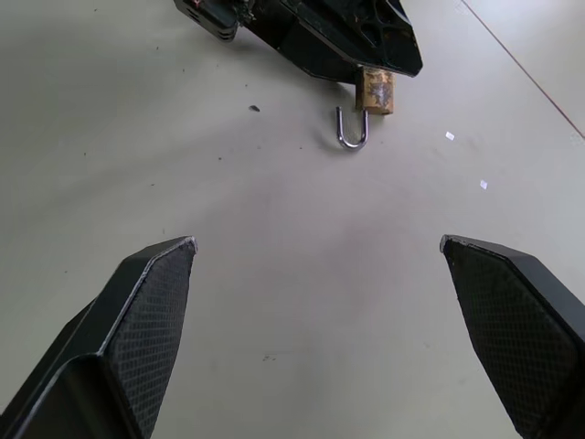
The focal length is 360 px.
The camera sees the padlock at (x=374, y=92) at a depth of 19.6 cm.
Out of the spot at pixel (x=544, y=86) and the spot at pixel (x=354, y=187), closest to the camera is the spot at pixel (x=354, y=187).
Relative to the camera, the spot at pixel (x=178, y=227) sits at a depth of 15.4 cm.
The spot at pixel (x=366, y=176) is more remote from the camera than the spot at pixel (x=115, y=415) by 12.3 cm.
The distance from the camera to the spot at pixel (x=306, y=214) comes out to 16.9 cm.
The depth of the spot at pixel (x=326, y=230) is 16.7 cm.
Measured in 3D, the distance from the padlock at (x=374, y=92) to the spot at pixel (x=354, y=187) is 5.7 cm.
